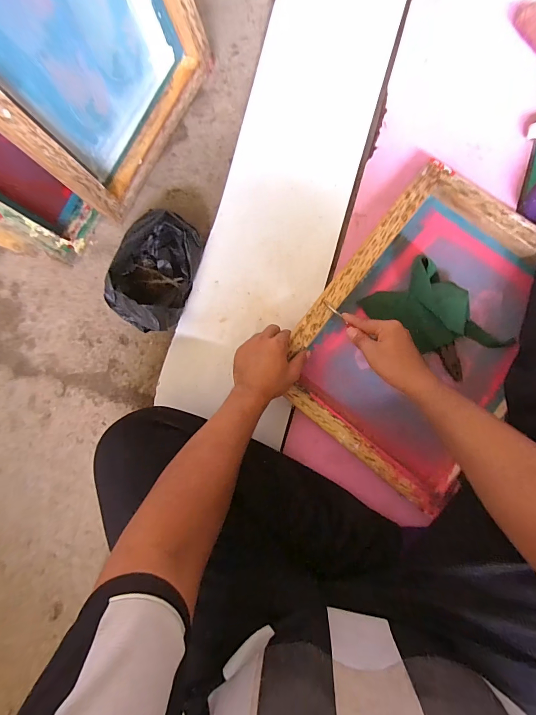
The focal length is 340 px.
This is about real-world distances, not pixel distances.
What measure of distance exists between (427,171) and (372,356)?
335 millimetres

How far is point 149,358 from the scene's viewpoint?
0.620 metres

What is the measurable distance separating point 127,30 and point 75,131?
0.167 m

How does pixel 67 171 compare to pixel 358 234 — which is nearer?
pixel 67 171

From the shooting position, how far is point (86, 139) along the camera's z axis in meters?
0.531

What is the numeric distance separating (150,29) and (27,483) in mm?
790

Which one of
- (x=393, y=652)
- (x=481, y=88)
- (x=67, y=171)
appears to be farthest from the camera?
(x=481, y=88)

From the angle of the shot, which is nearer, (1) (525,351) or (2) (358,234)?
(1) (525,351)

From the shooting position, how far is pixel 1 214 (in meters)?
0.482

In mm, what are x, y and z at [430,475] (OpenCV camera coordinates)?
(262, 191, 543)

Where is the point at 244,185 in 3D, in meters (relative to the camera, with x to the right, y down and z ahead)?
(-0.041, -0.308, 0.602)

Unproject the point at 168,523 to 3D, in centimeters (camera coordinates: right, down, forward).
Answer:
(-9.5, 15.7, 31.9)

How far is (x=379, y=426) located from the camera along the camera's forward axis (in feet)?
1.863

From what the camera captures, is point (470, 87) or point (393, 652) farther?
point (470, 87)

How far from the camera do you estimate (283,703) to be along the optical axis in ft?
0.856

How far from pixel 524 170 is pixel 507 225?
0.114 m

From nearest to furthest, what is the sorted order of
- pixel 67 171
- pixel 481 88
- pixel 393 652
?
pixel 393 652, pixel 67 171, pixel 481 88

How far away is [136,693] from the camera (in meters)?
0.211

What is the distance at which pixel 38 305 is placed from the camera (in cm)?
63.8

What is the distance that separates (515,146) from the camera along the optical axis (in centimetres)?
56.4

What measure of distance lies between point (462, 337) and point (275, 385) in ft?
1.045

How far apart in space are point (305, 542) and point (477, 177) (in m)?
0.655

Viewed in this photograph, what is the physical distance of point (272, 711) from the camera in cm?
25.3
